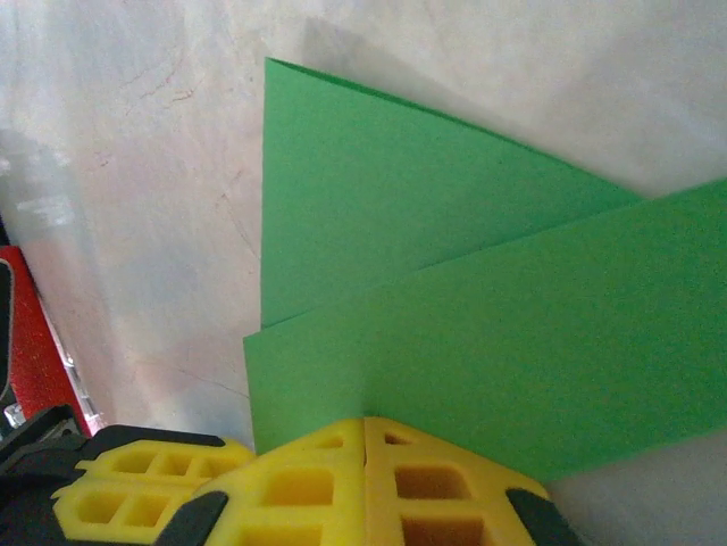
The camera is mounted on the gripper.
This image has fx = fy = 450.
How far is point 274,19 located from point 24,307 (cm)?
Around 38.9 cm.
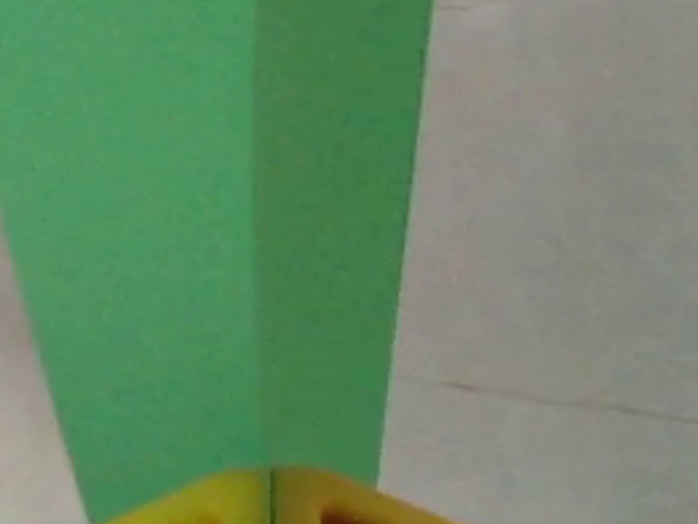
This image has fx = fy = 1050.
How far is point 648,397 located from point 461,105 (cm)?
Around 6.9 cm.
